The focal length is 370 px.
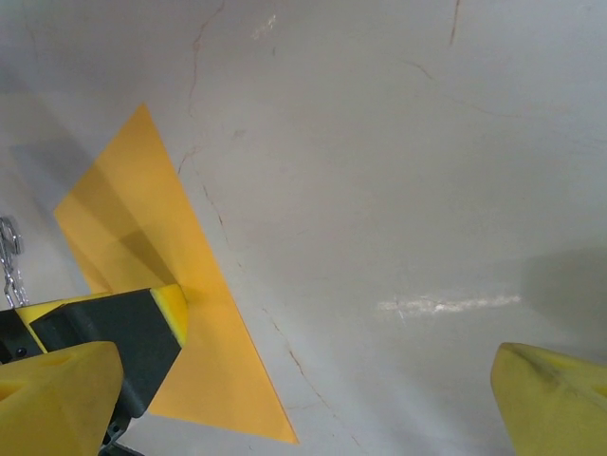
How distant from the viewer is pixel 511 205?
0.10 m

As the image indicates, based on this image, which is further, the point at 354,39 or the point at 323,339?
the point at 323,339

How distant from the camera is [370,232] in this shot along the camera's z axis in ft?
0.42

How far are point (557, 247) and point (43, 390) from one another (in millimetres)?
119

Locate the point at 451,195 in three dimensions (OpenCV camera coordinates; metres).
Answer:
(0.043, -0.009, 0.107)

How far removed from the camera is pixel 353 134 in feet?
0.40

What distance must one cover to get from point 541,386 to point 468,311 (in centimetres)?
4.0

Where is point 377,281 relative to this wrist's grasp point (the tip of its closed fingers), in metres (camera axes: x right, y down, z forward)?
(0.026, -0.015, 0.039)

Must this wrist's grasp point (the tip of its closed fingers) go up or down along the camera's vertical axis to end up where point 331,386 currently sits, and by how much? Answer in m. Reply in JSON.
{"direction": "down", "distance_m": 0.037}

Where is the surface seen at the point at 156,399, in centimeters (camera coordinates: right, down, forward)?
(-12.1, 14.4, 31.0)

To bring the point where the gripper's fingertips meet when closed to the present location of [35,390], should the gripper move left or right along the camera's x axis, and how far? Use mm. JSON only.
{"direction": "left", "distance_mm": 50}

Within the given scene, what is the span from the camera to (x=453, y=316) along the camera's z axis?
119 millimetres

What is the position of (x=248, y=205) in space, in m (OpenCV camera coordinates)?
(-0.023, -0.010, 0.162)

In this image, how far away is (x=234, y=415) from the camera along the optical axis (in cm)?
23.4

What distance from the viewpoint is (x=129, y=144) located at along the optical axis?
20.6 centimetres

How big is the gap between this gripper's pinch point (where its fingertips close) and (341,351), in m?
0.07

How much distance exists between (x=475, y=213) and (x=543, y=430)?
0.178ft

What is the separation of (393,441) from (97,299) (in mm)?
143

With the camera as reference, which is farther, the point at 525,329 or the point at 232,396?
the point at 232,396

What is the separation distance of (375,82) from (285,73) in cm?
3.5

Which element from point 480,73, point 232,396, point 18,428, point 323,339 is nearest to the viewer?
point 18,428

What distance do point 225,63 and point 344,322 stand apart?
11.2 cm

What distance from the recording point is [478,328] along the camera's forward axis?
0.378ft

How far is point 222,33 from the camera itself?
0.14 metres

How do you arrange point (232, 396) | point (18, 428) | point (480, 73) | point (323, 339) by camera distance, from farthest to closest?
point (232, 396) > point (323, 339) > point (480, 73) > point (18, 428)

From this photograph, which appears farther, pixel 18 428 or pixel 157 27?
pixel 157 27

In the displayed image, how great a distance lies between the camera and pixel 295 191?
14.3 cm
